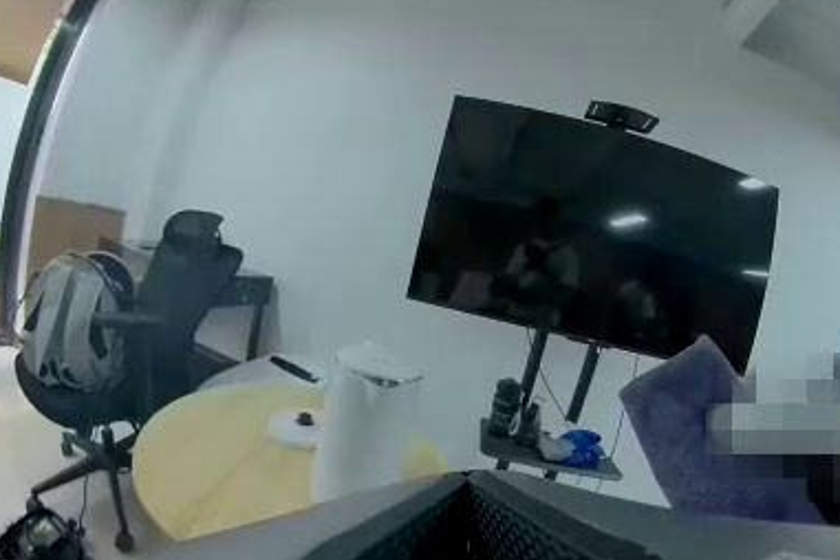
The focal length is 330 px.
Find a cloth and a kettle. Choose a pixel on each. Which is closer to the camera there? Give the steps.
Cloth: at (702, 446), depth ≈ 14.5 cm
Kettle: at (364, 420), depth ≈ 42.9 cm
Depths: 14.5 < 42.9
Closer: cloth
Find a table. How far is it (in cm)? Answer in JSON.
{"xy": [210, 472], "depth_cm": 41.0}
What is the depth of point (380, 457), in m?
0.45
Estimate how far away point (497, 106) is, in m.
0.99
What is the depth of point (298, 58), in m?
1.60
